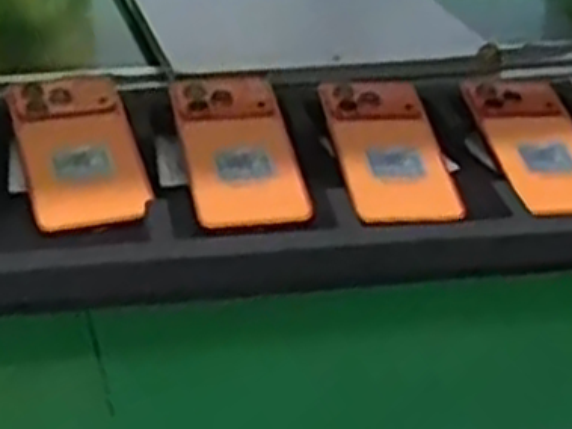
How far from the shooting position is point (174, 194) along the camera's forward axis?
66.4 centimetres

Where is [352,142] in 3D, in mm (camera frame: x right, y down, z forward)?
(45, -49, 711)

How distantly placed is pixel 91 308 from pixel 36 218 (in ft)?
0.287

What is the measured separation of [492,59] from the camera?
0.869 meters

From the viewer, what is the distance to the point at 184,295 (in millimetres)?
608

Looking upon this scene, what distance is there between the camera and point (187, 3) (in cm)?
102.0

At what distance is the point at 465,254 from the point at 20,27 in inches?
43.85

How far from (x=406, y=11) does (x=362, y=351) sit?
41.0 centimetres

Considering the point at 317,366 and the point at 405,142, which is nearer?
the point at 317,366

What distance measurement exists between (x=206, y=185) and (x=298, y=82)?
154 mm

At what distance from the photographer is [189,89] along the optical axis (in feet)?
2.431

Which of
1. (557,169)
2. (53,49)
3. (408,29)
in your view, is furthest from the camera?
(53,49)

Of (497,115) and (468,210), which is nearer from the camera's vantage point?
(468,210)

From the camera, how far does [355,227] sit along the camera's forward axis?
2.083ft

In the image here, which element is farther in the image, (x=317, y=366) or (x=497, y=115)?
(x=497, y=115)

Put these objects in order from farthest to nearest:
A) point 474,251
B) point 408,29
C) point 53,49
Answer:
point 53,49 → point 408,29 → point 474,251

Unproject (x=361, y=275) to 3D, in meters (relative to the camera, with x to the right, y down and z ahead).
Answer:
(0.047, 0.038, 0.646)

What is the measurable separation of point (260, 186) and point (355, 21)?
1.157ft

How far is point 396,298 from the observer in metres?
0.652

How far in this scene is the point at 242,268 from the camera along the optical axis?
61.0 cm

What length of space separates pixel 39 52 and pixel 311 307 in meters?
1.099

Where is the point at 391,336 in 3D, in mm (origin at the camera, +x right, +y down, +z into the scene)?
(67, 77, 657)

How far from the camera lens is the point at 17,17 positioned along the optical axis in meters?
1.583
